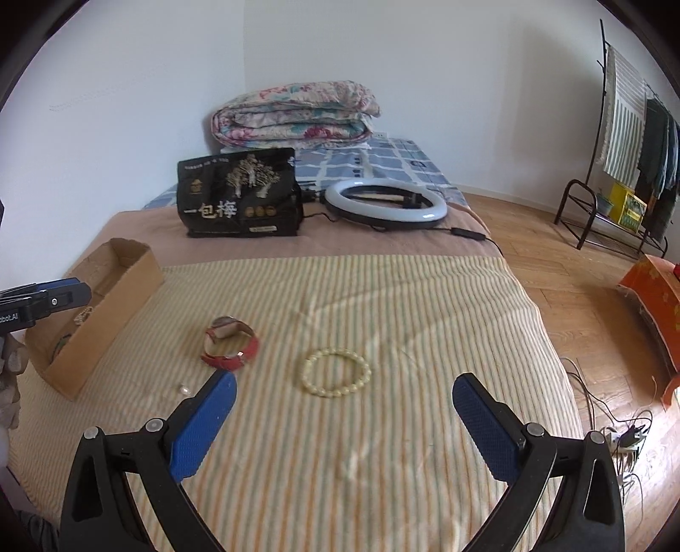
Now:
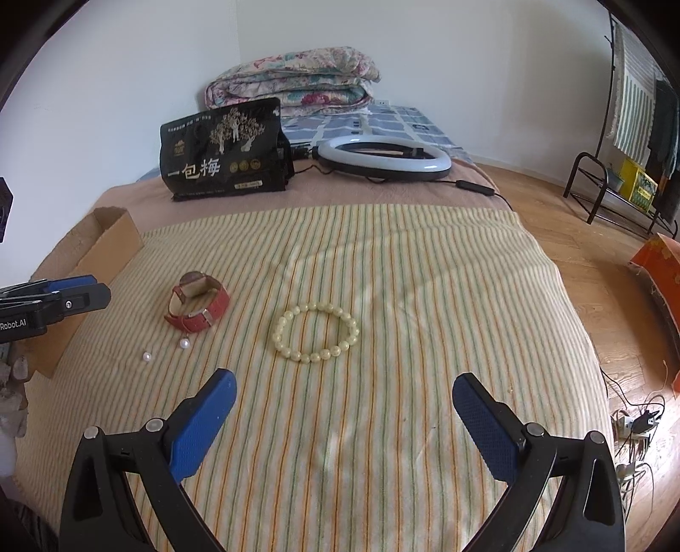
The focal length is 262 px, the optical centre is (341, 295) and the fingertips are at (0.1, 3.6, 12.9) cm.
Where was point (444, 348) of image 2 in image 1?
[438, 384]
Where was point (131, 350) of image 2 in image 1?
[166, 383]
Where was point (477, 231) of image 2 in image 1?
[468, 280]
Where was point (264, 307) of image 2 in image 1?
[291, 350]
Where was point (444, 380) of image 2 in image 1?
[438, 409]
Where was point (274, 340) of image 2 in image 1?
[302, 379]
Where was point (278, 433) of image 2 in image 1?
[309, 452]
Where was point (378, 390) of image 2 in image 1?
[387, 418]
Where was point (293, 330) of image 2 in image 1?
[317, 371]
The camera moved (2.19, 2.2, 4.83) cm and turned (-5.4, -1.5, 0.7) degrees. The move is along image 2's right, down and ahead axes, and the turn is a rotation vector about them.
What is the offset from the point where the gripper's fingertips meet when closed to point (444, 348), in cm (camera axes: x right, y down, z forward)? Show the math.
Same point in image 1: (438, 384)
Lens distortion: small
With the camera's turn undone = (438, 384) rotated by (5.4, 1.5, -0.7) degrees = (444, 357)
Parallax in y = 357 − 348 = 9 px, too small to triangulate
Depth by eye ≈ 18.7 cm
Right of the camera ≈ 7.9 cm
Down from the camera ≈ 4.1 cm
Offset = (right, down, depth) − fingertips = (7.9, 4.1, 18.7) − (0.1, 3.6, 12.9) = (7.8, 0.5, 5.8) cm
Between the fingers? no
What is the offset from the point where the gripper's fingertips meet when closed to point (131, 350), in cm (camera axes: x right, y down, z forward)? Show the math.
Same point in image 1: (166, 383)
Lens distortion: too large to triangulate
Depth by eye ≈ 18.7 cm
Right of the camera ≈ -20.1 cm
Down from the camera ≈ 5.3 cm
Offset = (right, down, depth) − fingertips = (-20.1, 5.3, 18.7) − (0.1, 3.6, 12.9) = (-20.2, 1.7, 5.8) cm
Between the fingers? no
